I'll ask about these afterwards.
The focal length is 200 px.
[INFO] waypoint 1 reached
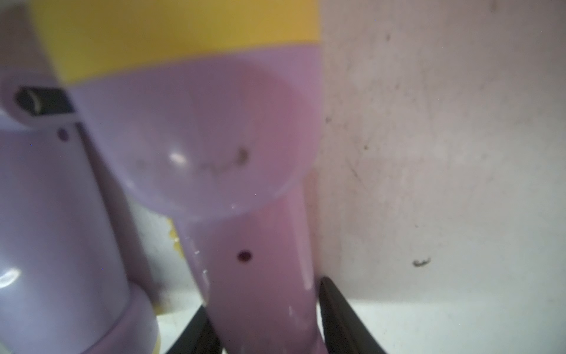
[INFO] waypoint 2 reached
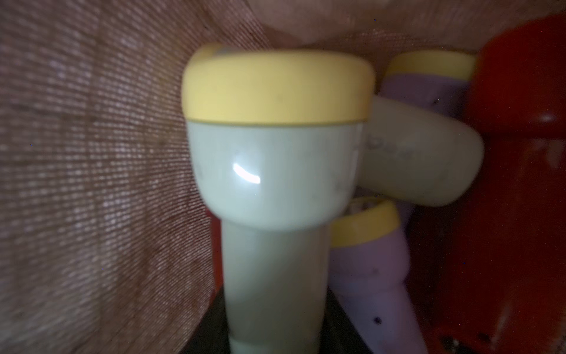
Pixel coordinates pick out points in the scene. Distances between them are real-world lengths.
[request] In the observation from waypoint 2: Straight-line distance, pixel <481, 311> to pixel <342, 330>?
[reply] About 55 mm, straight-line.
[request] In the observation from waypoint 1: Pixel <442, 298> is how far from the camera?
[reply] Estimated at 93 mm.
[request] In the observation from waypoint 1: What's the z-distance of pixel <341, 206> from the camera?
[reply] That's 78 mm.
